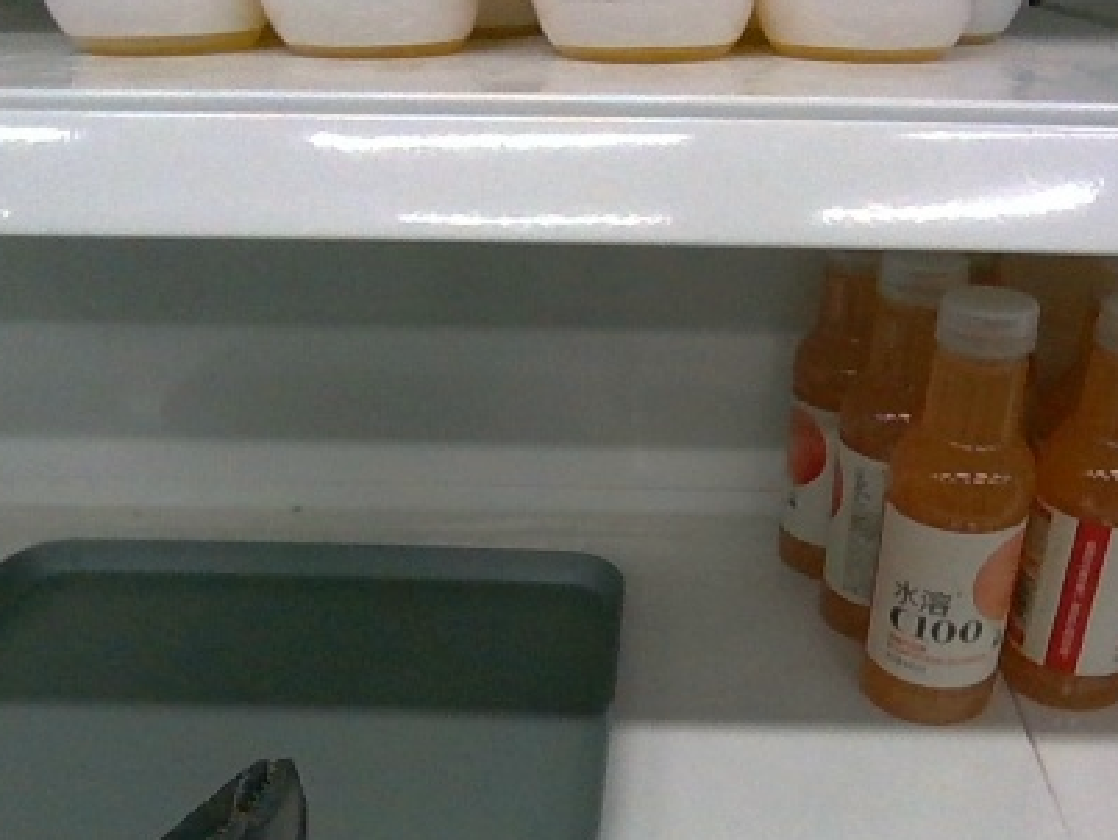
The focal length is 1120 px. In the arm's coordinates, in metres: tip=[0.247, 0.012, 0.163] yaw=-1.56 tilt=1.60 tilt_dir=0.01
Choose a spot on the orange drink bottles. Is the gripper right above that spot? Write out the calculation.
Orange drink bottles: pixel (1099, 532)
Spot straight below the gripper: below the picture
Offset right in the picture ≈ 0.184 m
Offset up in the picture ≈ 0.348 m
Picture right, in the arm's axes = (cos(yaw), sin(yaw)) = (cos(-1.56), sin(-1.56)) = (0.011, -1.000)
Picture up, in the arm's axes = (-sin(yaw), cos(yaw)) = (1.000, 0.011)
Move = offset right * picture right + offset up * picture up = 0.184 * (0.011, -1.000) + 0.348 * (1.000, 0.011) = (0.350, -0.180) m
Target = tip + move = (0.247, 0.012) + (0.350, -0.180) = (0.597, -0.168) m
Distance to move = sqrt(0.350^2 + (-0.180)^2) = 0.394 m
Lined up (within 0.02 m)? 0.394 >= 0.02, so no
